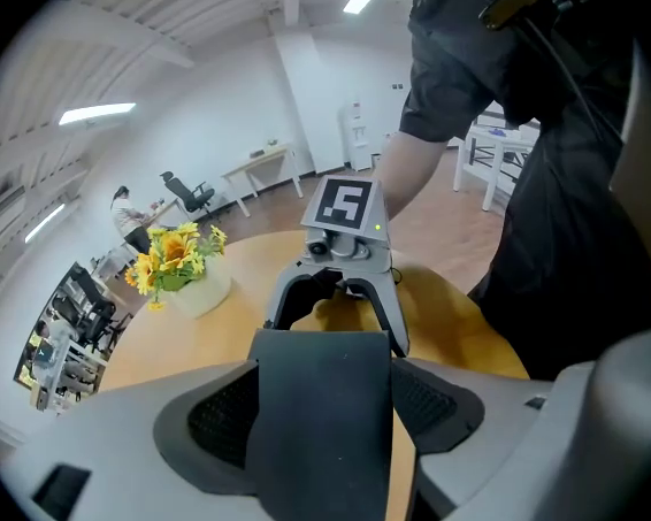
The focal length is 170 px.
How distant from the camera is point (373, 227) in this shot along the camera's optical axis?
0.156 metres

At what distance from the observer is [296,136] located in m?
2.777

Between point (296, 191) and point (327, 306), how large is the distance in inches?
118.86

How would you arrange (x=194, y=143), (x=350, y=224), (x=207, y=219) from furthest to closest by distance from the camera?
(x=207, y=219)
(x=194, y=143)
(x=350, y=224)

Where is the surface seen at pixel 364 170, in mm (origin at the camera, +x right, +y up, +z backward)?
(694, 1646, -2954)

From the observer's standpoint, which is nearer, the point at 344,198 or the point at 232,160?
the point at 344,198

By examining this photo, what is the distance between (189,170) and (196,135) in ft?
2.273

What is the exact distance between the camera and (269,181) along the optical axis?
326.3 cm

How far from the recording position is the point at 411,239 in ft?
4.845

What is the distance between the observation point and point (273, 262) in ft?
1.227

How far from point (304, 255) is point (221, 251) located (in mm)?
198

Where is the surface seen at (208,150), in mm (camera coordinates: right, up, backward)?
(-2129, 2043, -2562)

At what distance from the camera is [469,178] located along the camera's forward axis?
6.591 ft

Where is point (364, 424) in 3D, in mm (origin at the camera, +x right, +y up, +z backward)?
(25, -109, -86)

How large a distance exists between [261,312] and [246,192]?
12.062 feet

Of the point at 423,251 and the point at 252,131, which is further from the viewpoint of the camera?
the point at 252,131

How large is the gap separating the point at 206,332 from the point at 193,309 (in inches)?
2.13

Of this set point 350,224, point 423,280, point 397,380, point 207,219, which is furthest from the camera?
point 207,219

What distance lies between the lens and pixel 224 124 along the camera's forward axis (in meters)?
2.368

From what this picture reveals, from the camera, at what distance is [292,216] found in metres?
2.334

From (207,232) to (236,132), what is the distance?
185.4 cm

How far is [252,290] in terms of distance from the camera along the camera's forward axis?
1.093 ft

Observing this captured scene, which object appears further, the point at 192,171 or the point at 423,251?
the point at 192,171
